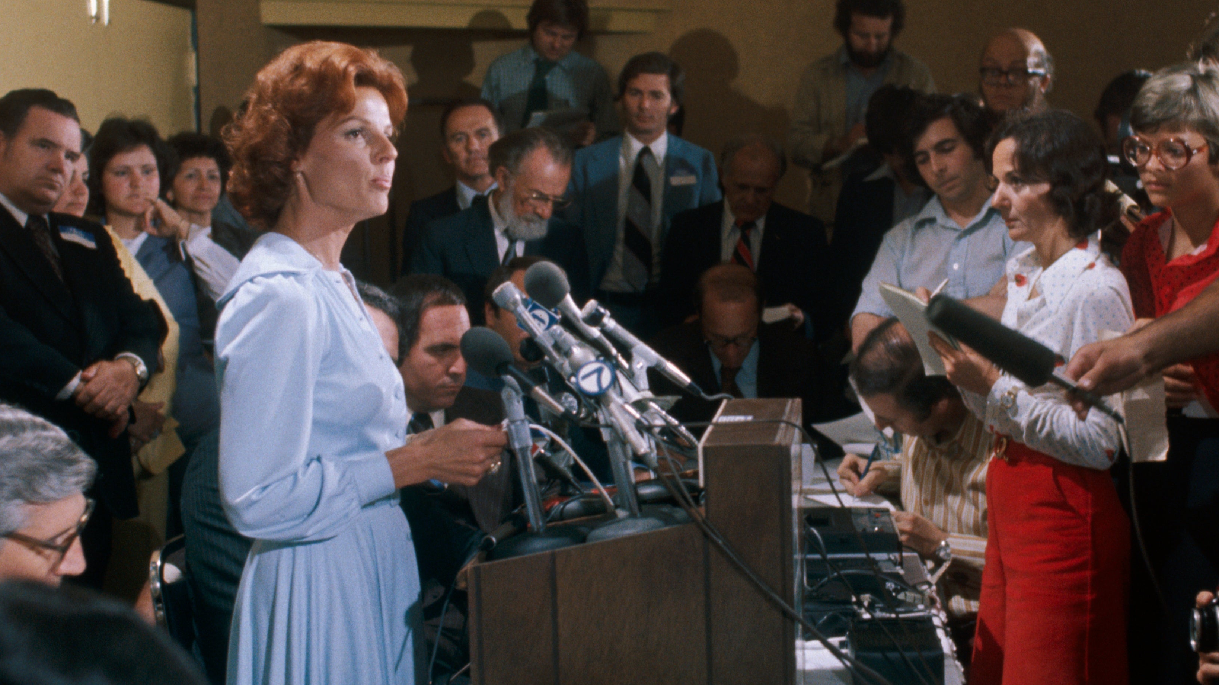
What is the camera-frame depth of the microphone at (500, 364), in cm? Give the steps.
Edges: (472, 328), (561, 417)
Physical size parallel to the image plane ~ 16.7 cm
Size in pixels = sqrt((561 - 472)**2 + (417 - 328)**2) = 126 px
Focal length ~ 1460 px
Distance = focal length * physical size / size in pixels = 1460 * 16.7 / 126 = 193.5 cm
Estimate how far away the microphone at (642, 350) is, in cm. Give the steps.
Edges: (588, 302), (705, 399)
Physical size parallel to the image plane ~ 20.3 cm
Size in pixels = sqrt((705 - 588)**2 + (399 - 302)**2) = 152 px
Distance = focal length * physical size / size in pixels = 1460 * 20.3 / 152 = 195.0 cm
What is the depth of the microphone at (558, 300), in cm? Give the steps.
Edges: (526, 277), (619, 355)
Physical size parallel to the image plane ~ 15.4 cm
Size in pixels = sqrt((619 - 526)**2 + (355 - 277)**2) = 121 px
Distance = focal length * physical size / size in pixels = 1460 * 15.4 / 121 = 185.8 cm
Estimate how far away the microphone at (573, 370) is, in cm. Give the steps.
Edges: (501, 286), (655, 458)
Physical size parallel to the image plane ~ 28.5 cm
Size in pixels = sqrt((655 - 501)**2 + (458 - 286)**2) = 231 px
Distance = focal length * physical size / size in pixels = 1460 * 28.5 / 231 = 180.1 cm
